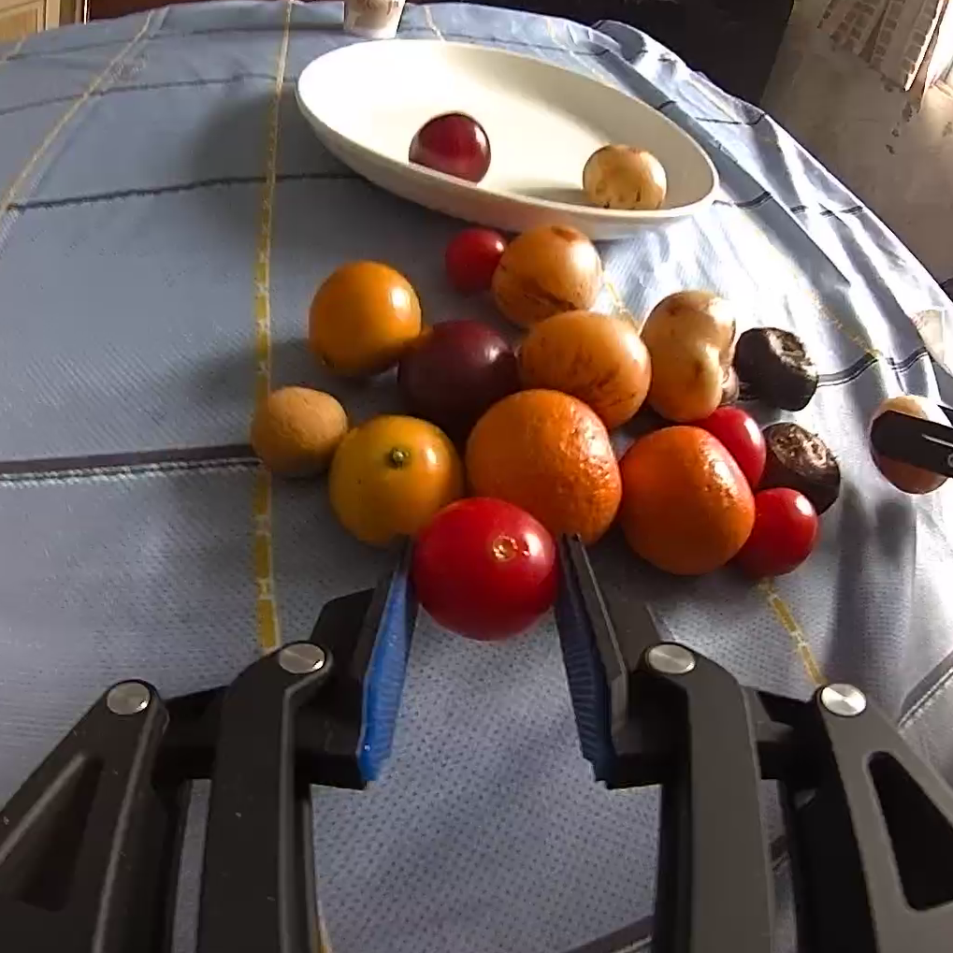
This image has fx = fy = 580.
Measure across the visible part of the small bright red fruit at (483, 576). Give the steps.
Actual size ~ 2.9 cm
Edge pixels: (483, 498), (483, 640)
Apparent size = 640 - 498 = 142 px
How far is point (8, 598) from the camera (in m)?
0.116
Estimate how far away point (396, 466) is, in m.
0.140
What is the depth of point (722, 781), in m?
0.050
